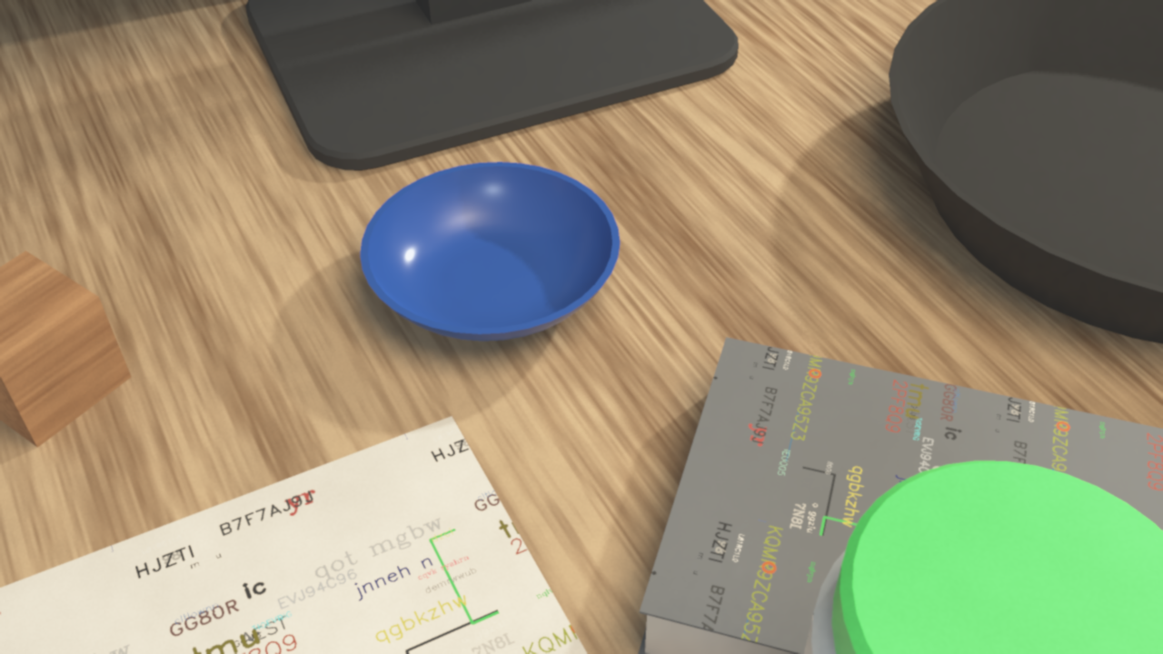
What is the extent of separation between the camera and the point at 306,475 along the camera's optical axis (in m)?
0.425

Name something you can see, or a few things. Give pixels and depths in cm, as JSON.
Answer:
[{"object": "bowl", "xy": [490, 250], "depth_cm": 50.1}]

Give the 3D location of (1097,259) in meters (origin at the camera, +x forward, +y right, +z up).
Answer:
(0.493, 0.210, 0.028)

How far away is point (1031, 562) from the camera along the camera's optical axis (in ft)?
0.732

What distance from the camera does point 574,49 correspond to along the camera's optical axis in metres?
0.596

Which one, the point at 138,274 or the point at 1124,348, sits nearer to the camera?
the point at 1124,348

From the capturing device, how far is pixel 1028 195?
1.714 feet

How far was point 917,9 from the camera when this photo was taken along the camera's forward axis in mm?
638

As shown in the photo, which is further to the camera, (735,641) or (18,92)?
(18,92)

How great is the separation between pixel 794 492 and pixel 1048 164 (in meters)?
0.241

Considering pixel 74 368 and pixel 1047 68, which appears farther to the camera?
pixel 1047 68

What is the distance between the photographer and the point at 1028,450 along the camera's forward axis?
396 millimetres

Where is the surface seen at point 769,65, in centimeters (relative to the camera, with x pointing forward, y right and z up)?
(60.2, 9.3, 13.0)

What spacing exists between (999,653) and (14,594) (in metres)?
0.315

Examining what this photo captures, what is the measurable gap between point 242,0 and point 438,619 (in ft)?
1.322

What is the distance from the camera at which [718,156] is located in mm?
551

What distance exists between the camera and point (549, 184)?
0.505 m

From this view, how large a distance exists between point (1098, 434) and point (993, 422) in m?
0.034
